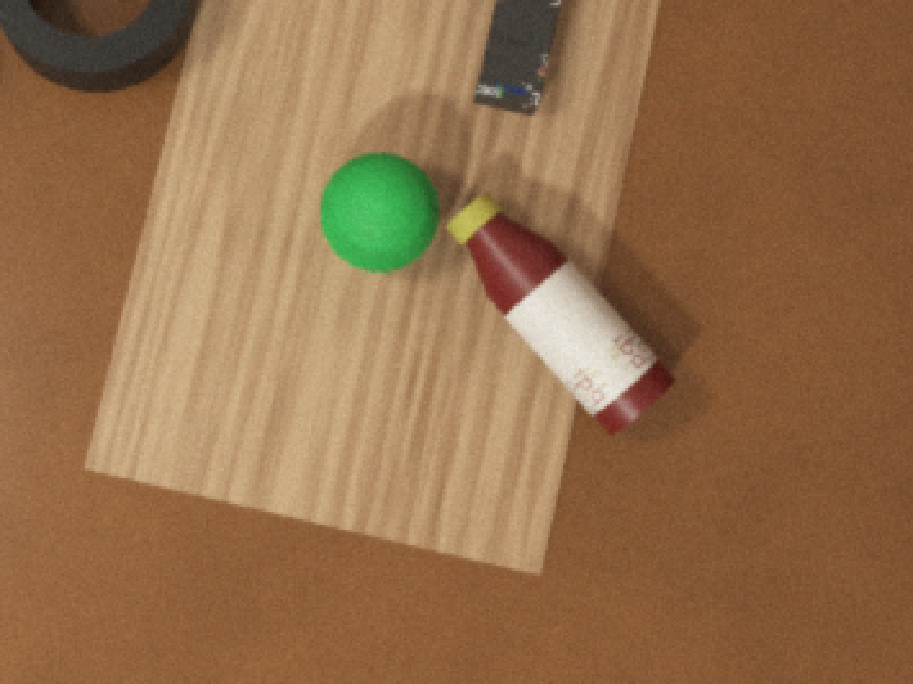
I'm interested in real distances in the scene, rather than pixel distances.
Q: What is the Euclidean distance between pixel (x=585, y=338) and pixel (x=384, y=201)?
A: Approx. 5 inches
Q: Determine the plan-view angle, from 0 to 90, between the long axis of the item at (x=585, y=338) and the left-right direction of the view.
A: Approx. 49 deg
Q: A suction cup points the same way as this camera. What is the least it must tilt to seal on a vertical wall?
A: Approx. 82 deg
